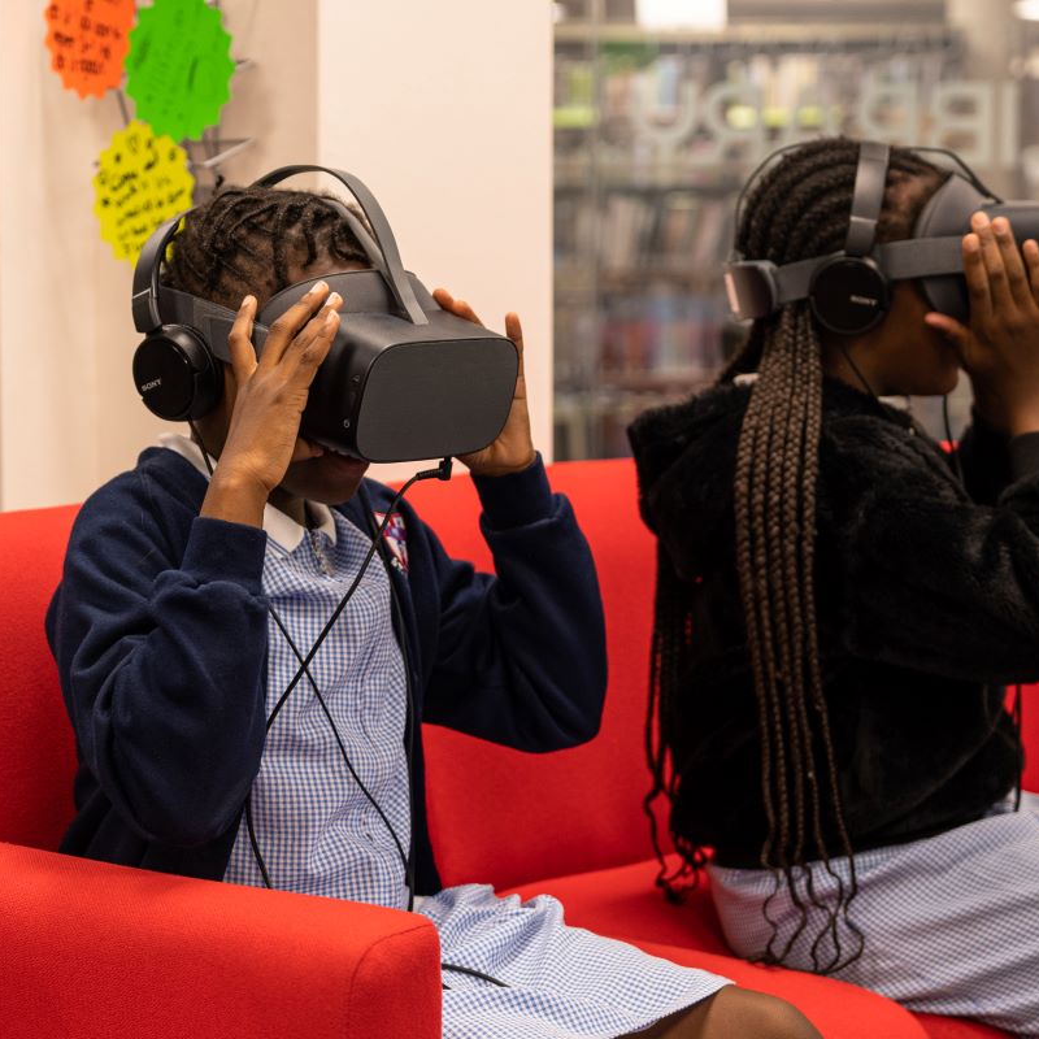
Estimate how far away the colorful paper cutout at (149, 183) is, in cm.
197.5
